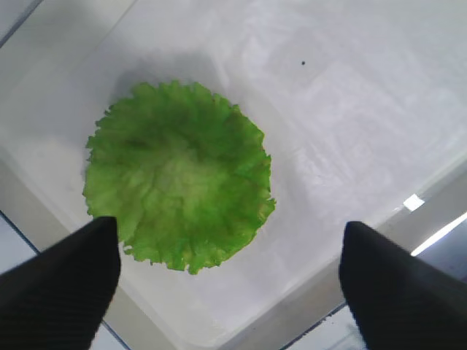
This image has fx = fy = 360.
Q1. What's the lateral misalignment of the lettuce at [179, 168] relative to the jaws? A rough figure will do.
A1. 3 cm left

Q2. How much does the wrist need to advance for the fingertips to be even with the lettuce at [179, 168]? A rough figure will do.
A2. roughly 10 cm

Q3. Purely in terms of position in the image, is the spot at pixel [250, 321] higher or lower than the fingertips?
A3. lower

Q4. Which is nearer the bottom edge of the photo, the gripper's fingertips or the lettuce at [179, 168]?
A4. the gripper's fingertips

